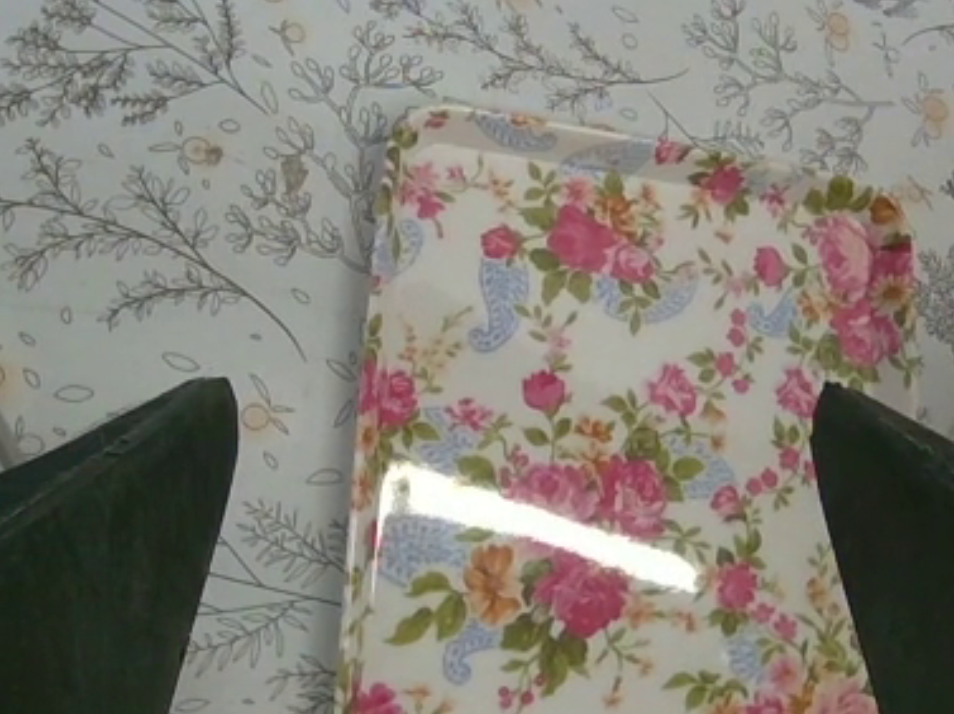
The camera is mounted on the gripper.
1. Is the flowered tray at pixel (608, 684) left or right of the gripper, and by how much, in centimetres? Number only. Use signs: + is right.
2.6
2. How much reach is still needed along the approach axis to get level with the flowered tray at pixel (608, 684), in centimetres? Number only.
2.8
